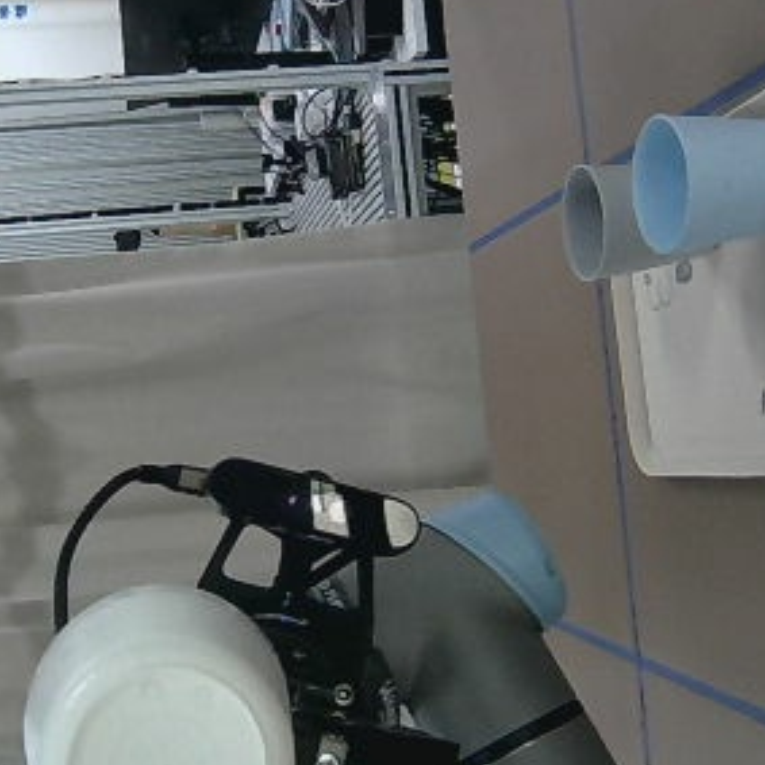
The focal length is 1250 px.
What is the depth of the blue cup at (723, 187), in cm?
66.5
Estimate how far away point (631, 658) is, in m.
1.035
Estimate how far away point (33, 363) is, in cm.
195.6
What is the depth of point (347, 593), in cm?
55.8
